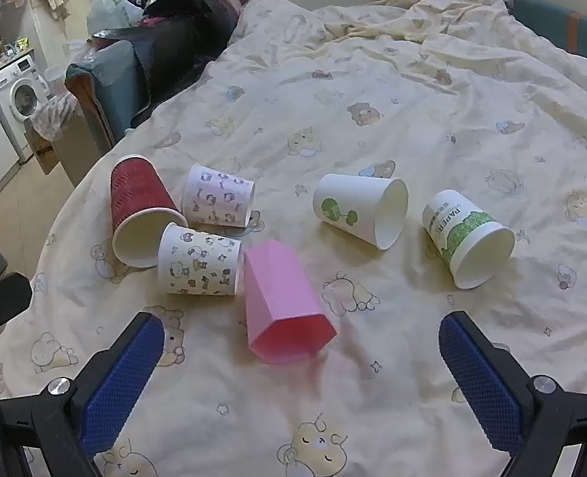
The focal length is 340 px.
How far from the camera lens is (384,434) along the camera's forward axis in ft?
0.677

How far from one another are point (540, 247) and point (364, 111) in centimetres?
36.4

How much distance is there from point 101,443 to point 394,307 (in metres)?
0.262

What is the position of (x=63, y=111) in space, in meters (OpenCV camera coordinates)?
(-0.629, -0.334, 0.703)

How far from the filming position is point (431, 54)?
29.63 inches

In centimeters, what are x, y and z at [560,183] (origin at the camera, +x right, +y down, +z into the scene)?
(35.5, -6.8, 33.8)

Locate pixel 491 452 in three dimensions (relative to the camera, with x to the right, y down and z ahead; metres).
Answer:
(0.138, 0.155, 0.170)

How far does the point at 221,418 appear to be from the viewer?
0.741 ft

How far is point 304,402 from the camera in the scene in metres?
0.234

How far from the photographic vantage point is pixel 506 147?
40.7 centimetres

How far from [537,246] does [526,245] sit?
0.015 m

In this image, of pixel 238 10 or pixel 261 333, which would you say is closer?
pixel 261 333

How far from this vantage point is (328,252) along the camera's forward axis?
339 millimetres

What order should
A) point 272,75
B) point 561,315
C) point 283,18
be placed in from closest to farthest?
point 561,315, point 272,75, point 283,18

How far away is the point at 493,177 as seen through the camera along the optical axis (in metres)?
0.369

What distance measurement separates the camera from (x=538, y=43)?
632 millimetres

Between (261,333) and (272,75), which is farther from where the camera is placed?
(272,75)

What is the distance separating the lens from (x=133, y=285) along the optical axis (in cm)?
34.2

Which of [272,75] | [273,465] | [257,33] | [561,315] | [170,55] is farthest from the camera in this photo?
[257,33]

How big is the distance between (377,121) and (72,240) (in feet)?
1.574

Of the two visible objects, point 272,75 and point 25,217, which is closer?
point 272,75

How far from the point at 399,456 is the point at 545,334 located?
0.554ft

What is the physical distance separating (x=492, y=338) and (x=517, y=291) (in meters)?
0.058
